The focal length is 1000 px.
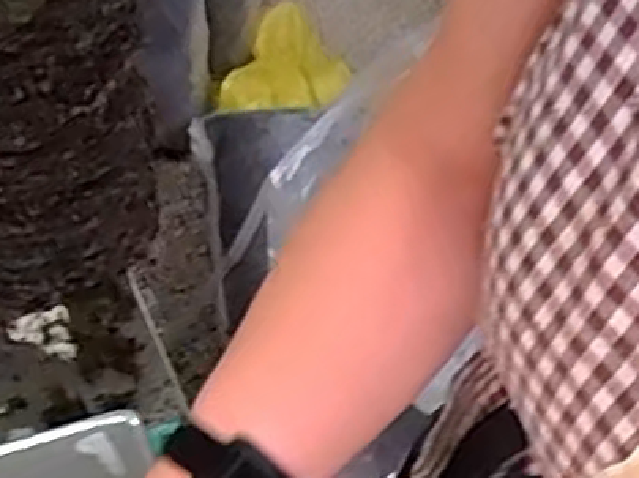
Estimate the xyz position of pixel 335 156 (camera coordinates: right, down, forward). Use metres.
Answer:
(0.020, -0.118, 1.482)

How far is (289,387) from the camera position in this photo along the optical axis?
432 mm

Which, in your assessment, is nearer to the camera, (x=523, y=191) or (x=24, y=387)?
(x=523, y=191)

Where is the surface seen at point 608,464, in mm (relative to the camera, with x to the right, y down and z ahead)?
(70, 56, 254)

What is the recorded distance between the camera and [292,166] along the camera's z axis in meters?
1.400

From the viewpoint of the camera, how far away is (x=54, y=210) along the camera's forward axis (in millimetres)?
758

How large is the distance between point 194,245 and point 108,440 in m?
1.139

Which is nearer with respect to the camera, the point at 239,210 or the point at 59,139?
the point at 59,139

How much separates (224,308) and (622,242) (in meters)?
1.279

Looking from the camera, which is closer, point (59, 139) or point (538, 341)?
point (538, 341)

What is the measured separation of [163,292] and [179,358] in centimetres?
12.3

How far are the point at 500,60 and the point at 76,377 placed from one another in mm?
533

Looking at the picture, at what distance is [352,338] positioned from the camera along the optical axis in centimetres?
43.5

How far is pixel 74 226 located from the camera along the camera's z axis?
77.7 cm

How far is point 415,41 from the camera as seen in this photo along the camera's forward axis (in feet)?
4.859

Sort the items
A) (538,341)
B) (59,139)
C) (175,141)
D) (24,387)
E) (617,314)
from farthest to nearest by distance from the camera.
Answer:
(175,141) > (24,387) > (59,139) > (538,341) > (617,314)

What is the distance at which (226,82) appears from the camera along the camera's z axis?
177.9cm

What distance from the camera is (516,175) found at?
0.911 feet

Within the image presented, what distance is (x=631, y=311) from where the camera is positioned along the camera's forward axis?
0.792 ft

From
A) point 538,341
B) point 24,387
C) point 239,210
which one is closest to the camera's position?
point 538,341

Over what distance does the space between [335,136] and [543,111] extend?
1219 millimetres

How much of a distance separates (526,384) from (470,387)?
7.73 inches

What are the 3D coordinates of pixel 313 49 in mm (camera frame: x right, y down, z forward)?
(-16, -359, 1942)
